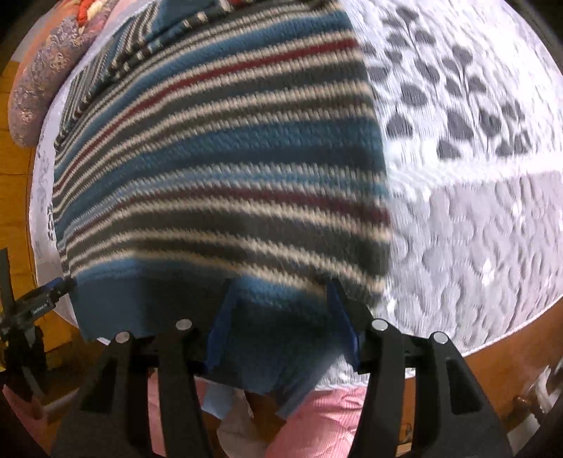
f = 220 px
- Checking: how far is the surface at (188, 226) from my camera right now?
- Somewhere near 6.3 in.
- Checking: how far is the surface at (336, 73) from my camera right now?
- Somewhere near 4.6 in.
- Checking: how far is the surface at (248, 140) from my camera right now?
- Somewhere near 5.4 in.
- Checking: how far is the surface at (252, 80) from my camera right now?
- Somewhere near 5.2 in.
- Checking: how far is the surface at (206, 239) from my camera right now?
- Somewhere near 6.2 in.
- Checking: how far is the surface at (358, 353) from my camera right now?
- Somewhere near 2.6 in.
